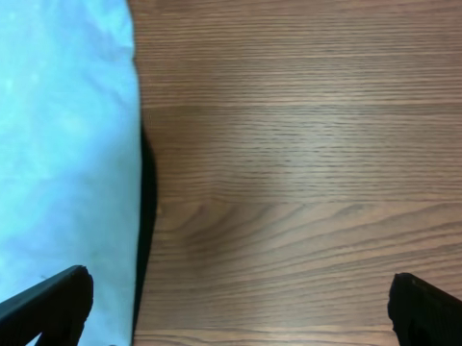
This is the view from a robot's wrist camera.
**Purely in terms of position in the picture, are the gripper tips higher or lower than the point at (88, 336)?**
higher

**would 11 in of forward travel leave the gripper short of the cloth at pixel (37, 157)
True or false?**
false

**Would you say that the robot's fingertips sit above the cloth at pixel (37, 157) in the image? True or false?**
false

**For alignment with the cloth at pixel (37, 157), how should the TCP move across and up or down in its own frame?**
left: 7.0 in and down: 1.3 in

